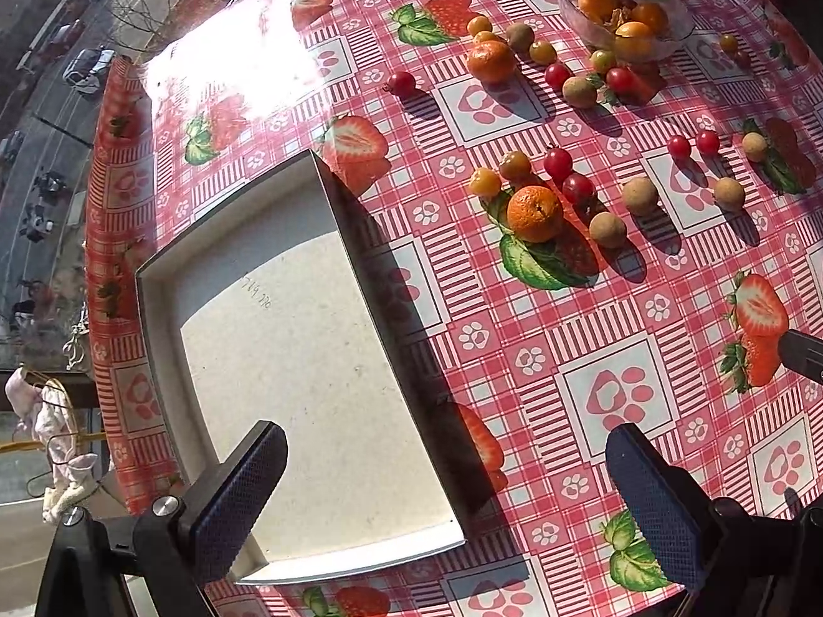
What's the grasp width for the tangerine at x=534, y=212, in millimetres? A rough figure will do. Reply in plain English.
Looks like 37 mm.
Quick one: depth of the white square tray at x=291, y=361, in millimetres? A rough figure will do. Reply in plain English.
Around 271 mm.
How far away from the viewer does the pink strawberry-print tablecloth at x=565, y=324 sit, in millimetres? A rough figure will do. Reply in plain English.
It's roughly 249 mm from the lens.
